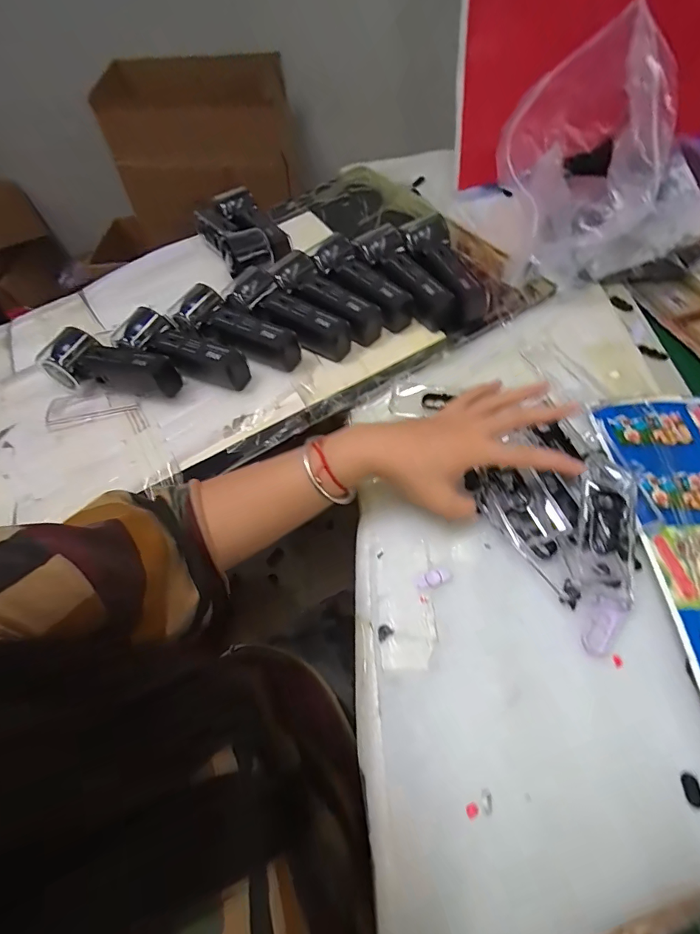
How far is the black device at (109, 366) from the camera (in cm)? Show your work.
Endpoints: (44, 347), (179, 391)
Actual size ≈ 15.5 cm
Size in the image = √((179 − 44)² + (391 − 347)²) = 142 px
Focal length ≈ 420 px
Distance from the camera = focal length × actual size ÷ size in the image = 420 × 15.5 ÷ 142 = 45.8 cm
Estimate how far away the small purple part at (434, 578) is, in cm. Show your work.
Endpoints: (416, 587), (449, 570)
Actual size ≈ 3.0 cm
Size in the image = √((449 − 416)² + (587 − 570)²) = 37 px
Distance from the camera = focal length × actual size ÷ size in the image = 420 × 3.0 ÷ 37 = 34.1 cm
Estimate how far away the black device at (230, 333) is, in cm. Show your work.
Endpoints: (182, 297), (300, 362)
Actual size ≈ 15.2 cm
Size in the image = √((300 − 182)² + (362 − 297)²) = 135 px
Distance from the camera = focal length × actual size ÷ size in the image = 420 × 15.2 ÷ 135 = 47.3 cm
